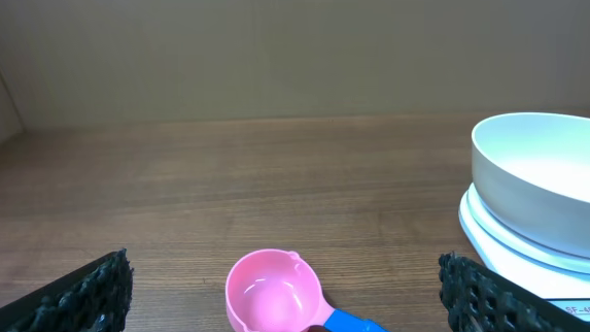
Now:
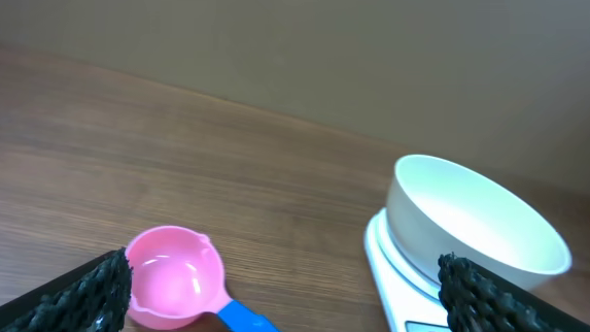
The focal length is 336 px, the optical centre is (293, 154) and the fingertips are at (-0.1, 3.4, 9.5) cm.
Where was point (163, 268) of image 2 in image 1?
[263, 291]
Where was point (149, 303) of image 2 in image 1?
[258, 326]
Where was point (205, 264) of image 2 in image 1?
[301, 279]
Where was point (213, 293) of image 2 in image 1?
[315, 306]
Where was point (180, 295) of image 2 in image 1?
[285, 313]
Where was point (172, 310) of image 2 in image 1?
[281, 329]
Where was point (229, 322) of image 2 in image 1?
out of view
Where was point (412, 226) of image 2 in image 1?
[506, 194]
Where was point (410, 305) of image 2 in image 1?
[531, 281]
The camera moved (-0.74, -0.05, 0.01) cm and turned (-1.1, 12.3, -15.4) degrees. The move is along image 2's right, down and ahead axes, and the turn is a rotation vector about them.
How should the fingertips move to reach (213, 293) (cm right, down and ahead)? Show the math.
Same point in image 1: (315, 306)
Lens distortion: small, but the shift is too small to rely on once the turn is undone
Estimated depth ≈ 24.7 cm
Right of the camera = (x - centre x) × depth / focal length = (213 - 293) × 24.7 / 336 = -5.9 cm
Down from the camera = (y - centre y) × depth / focal length = (293 - 154) × 24.7 / 336 = 10.2 cm
From the fingertips = (right, down, depth) - fingertips = (-5.9, 10.2, 24.7) - (-0.1, 3.4, 9.5) = (-5.8, 6.8, 15.2) cm
Would closing now pinch that exact spot? no
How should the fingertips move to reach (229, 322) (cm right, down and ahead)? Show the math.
Same point in image 1: out of view, so can't triangulate
Estimated depth ≈ 23.2 cm
Right of the camera = (x - centre x) × depth / focal length = (229 - 293) × 23.2 / 336 = -4.4 cm
Down from the camera = (y - centre y) × depth / focal length = (322 - 154) × 23.2 / 336 = 11.6 cm
From the fingertips = (right, down, depth) - fingertips = (-4.4, 11.6, 23.2) - (-0.1, 3.4, 9.5) = (-4.3, 8.2, 13.7) cm
Would closing now pinch that exact spot? no
